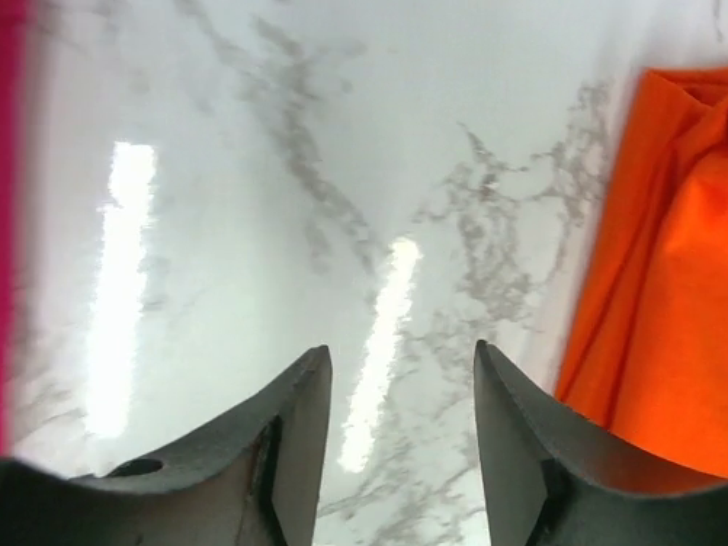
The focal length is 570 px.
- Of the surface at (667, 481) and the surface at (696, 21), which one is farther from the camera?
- the surface at (696, 21)
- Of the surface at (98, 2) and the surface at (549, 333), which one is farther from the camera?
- the surface at (549, 333)
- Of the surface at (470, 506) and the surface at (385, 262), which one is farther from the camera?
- the surface at (470, 506)
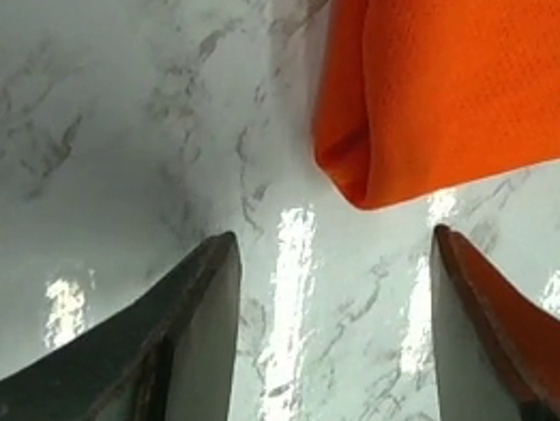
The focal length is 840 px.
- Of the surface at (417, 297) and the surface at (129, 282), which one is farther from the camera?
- the surface at (417, 297)
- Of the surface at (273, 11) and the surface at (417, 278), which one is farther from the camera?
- the surface at (417, 278)
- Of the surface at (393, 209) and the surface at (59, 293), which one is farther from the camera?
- the surface at (393, 209)
